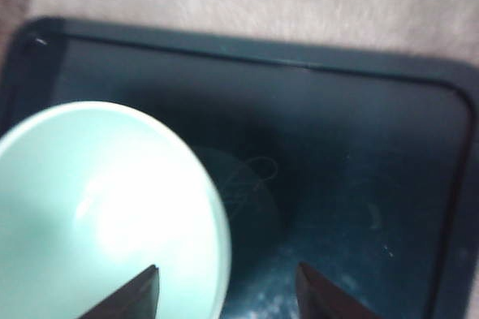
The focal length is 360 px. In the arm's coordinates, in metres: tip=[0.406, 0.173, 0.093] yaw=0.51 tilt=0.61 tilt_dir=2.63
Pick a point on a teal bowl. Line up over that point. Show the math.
Teal bowl: pixel (90, 195)
Spot straight below the gripper: (230, 275)
Offset right in the picture ≈ -0.091 m
Offset up in the picture ≈ 0.034 m
Picture right, in the arm's axes = (cos(yaw), sin(yaw)) = (cos(0.51), sin(0.51)) = (0.873, 0.488)
Picture up, in the arm's axes = (-sin(yaw), cos(yaw)) = (-0.488, 0.873)
Move = offset right · picture right + offset up · picture up = -0.091 · (0.873, 0.488) + 0.034 · (-0.488, 0.873) = (-0.096, -0.015) m
Target = tip + move = (0.406, 0.173) + (-0.096, -0.015) = (0.310, 0.158) m
Length of the move = √((-0.096)² + (-0.015)²) = 0.097 m
Lined up before the move (within 0.02 m)? 0.097 ≥ 0.02, so no
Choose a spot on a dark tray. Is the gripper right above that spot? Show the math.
Dark tray: pixel (338, 154)
Spot straight below the gripper: (230, 275)
Offset right in the picture ≈ 0.034 m
Offset up in the picture ≈ 0.052 m
Picture right, in the arm's axes = (cos(yaw), sin(yaw)) = (cos(0.51), sin(0.51)) = (0.873, 0.488)
Picture up, in the arm's axes = (-sin(yaw), cos(yaw)) = (-0.488, 0.873)
Move = offset right · picture right + offset up · picture up = 0.034 · (0.873, 0.488) + 0.052 · (-0.488, 0.873) = (0.004, 0.062) m
Target = tip + move = (0.406, 0.173) + (0.004, 0.062) = (0.410, 0.235) m
Length of the move = √(0.004² + 0.062²) = 0.062 m
Lined up (within 0.02 m)? 0.062 ≥ 0.02, so no
